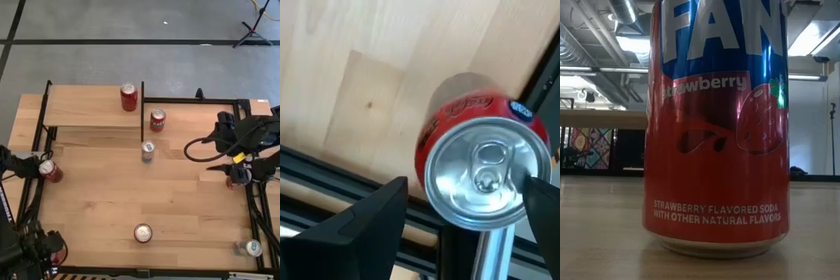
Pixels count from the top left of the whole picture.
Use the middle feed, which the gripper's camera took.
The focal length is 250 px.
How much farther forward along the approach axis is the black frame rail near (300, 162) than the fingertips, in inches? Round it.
5 inches forward.
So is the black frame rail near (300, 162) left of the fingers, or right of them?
The answer is left.
